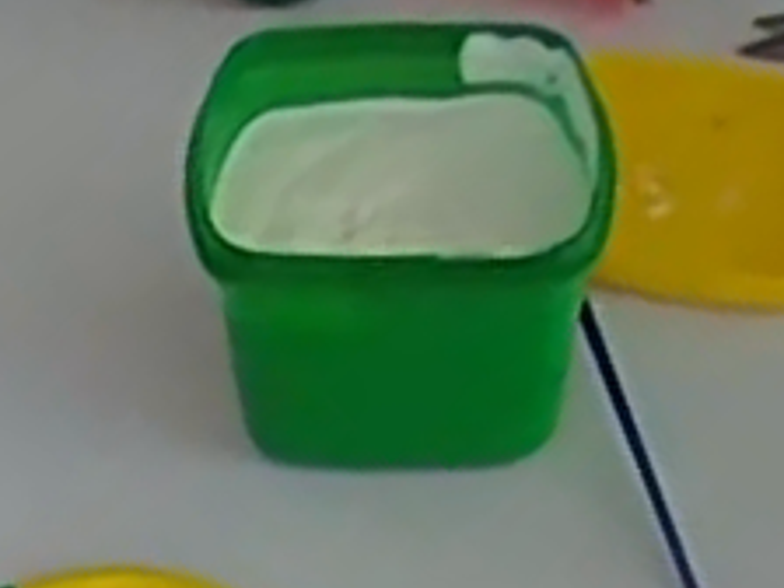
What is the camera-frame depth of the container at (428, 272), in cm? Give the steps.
Opposite edges: (394, 20), (394, 470)
Real size across the view ~ 12.5 cm
Size in the image = 470 - 20 = 450 px
Focal length ~ 2110 px
Depth = focal length * real size / size in the image = 2110 * 12.5 / 450 = 58.6 cm
